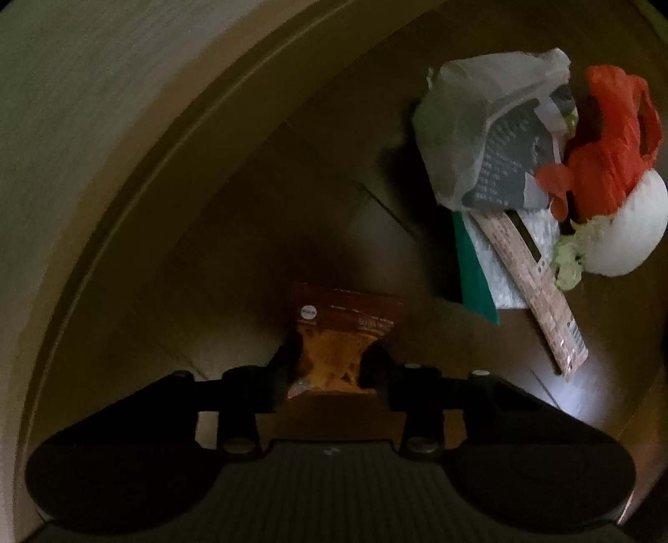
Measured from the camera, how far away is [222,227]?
0.472 ft

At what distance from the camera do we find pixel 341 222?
0.145 metres

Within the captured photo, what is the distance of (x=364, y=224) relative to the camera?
0.146 metres

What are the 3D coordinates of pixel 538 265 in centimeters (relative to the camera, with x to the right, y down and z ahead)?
(11.3, -0.5, 14.1)

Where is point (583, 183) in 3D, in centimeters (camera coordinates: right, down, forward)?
(13.8, -5.0, 12.2)

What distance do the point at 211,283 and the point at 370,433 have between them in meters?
0.115

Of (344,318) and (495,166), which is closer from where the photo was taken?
(495,166)

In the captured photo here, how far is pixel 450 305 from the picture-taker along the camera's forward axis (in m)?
0.148

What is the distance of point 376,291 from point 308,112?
9.6 centimetres

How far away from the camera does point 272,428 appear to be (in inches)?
5.90

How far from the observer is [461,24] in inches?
5.42

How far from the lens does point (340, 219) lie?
14.5cm

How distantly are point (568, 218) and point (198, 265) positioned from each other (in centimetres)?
21.0

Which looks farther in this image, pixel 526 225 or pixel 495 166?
pixel 526 225

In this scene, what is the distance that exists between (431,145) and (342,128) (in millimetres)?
55

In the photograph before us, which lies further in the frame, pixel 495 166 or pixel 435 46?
pixel 435 46

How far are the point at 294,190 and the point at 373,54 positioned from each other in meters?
0.092

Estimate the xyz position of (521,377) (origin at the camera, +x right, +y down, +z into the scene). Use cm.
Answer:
(11.5, 6.2, 15.4)

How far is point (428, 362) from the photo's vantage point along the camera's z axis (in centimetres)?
15.0

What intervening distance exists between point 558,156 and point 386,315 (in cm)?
13.7

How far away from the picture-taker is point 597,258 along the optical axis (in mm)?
132
